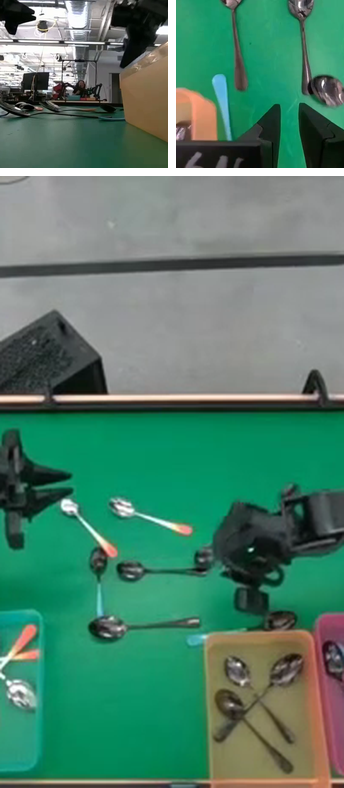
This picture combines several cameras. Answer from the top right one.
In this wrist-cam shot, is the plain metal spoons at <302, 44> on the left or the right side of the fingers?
For the plain metal spoons at <302, 44>, it's right.
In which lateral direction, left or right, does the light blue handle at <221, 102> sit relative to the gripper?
Left, no doubt.
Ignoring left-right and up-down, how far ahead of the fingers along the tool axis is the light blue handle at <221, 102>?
Around 4.1 inches to go.
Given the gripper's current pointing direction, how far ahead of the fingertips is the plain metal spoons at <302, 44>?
5.5 inches more.
